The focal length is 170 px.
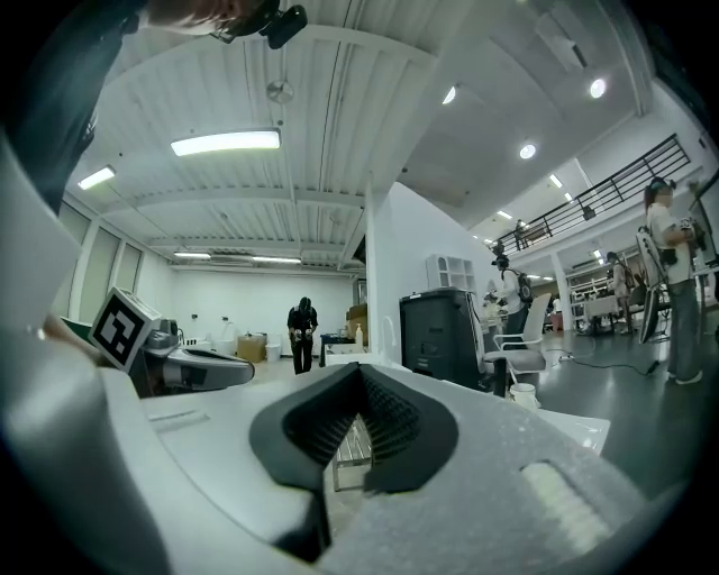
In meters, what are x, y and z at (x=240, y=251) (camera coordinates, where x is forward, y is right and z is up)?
(3.728, -2.963, 0.780)

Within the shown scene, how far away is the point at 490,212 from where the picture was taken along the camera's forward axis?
516.0 centimetres

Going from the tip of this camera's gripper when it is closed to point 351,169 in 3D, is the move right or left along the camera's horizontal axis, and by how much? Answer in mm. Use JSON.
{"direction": "left", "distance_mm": 91}

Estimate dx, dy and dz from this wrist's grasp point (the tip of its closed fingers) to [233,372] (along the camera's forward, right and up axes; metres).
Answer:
(0.049, -0.138, -0.051)

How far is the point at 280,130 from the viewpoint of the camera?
1.05 meters

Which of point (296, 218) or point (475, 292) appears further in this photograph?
point (475, 292)

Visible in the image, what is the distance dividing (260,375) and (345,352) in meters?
2.21

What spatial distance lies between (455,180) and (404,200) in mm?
3561

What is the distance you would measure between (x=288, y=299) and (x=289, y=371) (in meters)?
1.90

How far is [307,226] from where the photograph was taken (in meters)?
2.96

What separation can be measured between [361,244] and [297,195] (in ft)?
5.57

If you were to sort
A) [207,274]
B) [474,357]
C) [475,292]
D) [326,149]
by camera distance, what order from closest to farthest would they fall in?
1. [474,357]
2. [326,149]
3. [475,292]
4. [207,274]

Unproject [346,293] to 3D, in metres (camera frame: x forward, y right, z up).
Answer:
(4.735, -0.358, -0.324)

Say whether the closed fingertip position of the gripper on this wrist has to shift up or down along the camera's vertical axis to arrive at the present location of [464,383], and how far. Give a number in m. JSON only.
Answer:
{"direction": "down", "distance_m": 0.740}

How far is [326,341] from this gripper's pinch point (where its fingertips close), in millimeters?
2411

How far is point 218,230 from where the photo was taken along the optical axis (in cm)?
279.5

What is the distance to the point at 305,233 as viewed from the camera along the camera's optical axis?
10.396 feet

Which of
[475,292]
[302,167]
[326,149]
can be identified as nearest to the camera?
[326,149]

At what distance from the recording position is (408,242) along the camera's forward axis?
2790 millimetres

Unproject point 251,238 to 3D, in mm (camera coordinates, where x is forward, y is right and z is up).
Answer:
(3239, -2324, 935)

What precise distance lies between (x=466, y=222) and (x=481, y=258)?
3835 mm

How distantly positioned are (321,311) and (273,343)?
1535 millimetres

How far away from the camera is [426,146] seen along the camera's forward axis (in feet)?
12.54

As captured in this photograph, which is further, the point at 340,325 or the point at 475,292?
the point at 340,325

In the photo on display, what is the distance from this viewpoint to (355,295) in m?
3.47

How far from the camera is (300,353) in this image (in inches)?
101.51
